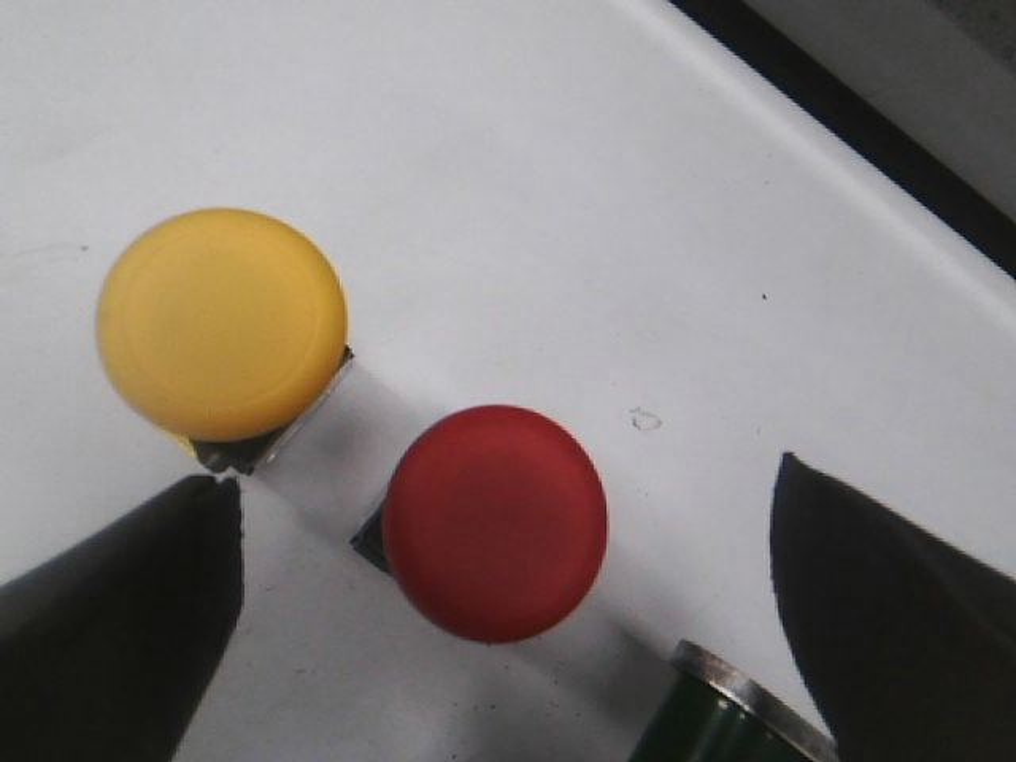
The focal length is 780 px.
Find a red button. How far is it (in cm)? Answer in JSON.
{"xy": [496, 504], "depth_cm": 13.0}
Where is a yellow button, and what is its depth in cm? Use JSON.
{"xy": [219, 329], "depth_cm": 12.6}
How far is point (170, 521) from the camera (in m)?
0.086
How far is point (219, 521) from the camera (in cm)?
9.7
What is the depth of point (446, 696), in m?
0.191
